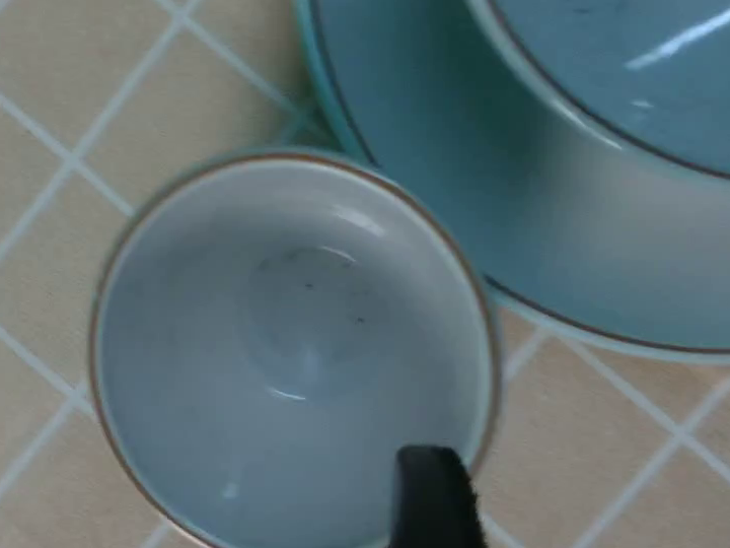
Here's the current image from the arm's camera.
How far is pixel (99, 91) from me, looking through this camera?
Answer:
0.227 metres
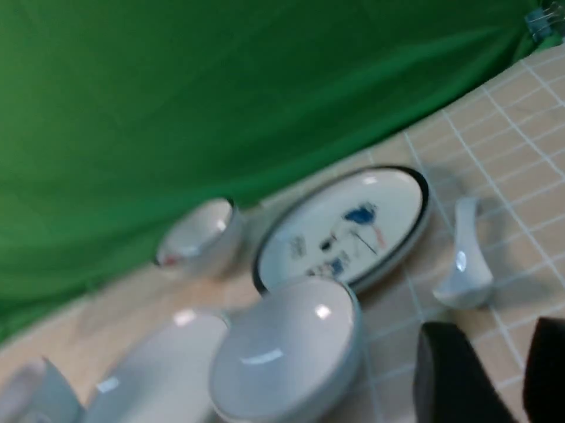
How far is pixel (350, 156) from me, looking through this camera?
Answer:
0.686 metres
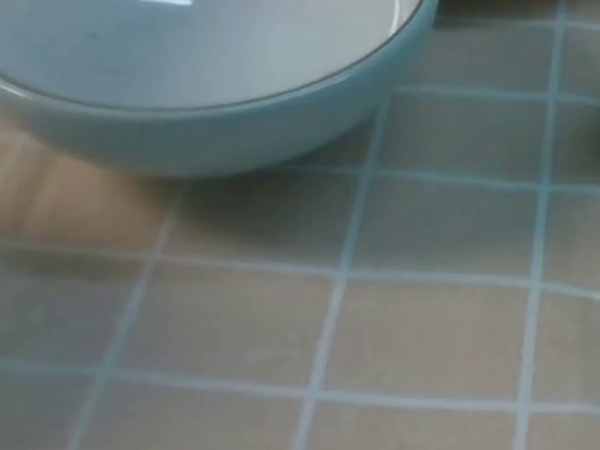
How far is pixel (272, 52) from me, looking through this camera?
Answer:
0.390 metres
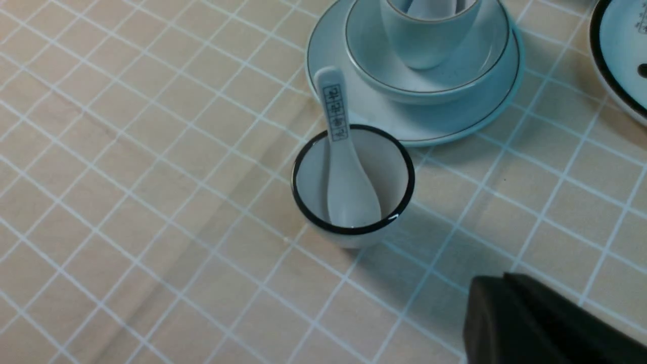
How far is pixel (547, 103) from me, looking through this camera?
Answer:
0.381 metres
